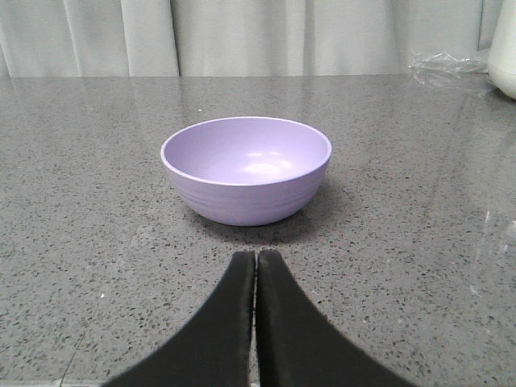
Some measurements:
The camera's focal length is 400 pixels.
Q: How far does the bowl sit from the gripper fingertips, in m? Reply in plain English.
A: It's 0.254 m.
